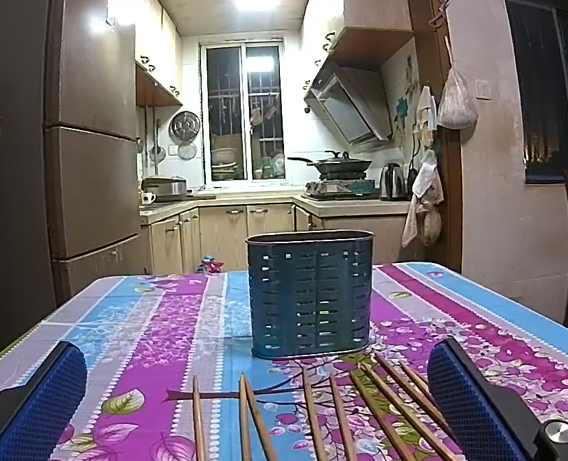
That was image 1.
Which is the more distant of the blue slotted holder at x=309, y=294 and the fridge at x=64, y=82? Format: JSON {"answer": "fridge"}
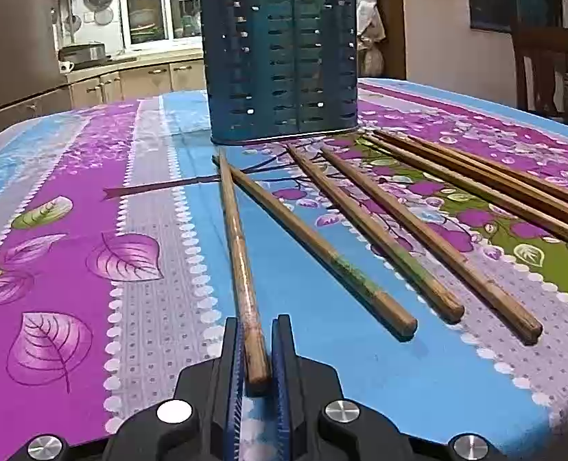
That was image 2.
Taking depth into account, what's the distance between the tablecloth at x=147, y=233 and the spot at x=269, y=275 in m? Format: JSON {"answer_m": 0.078}
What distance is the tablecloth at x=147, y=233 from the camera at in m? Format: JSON {"answer_m": 0.212}
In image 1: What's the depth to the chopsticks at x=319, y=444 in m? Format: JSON {"answer_m": 0.310}
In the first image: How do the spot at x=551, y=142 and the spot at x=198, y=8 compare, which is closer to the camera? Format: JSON {"answer": "spot at x=551, y=142"}
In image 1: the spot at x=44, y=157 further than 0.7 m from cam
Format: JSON {"answer": true}
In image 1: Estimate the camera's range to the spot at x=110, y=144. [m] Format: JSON {"answer_m": 1.243}
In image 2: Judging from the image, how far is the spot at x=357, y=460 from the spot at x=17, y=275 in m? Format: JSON {"answer_m": 0.180}
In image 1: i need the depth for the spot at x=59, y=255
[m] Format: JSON {"answer_m": 0.975}
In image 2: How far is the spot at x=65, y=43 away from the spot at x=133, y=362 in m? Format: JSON {"answer_m": 3.599}
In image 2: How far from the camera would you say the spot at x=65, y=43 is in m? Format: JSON {"answer_m": 2.872}
